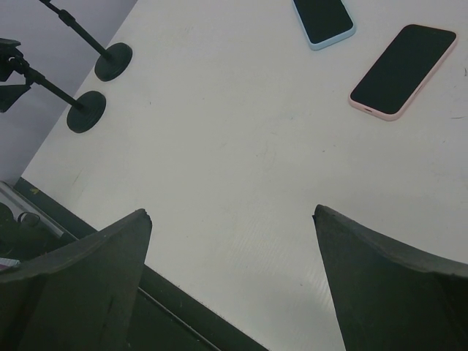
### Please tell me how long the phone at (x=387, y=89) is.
It comes to about 0.147 m.

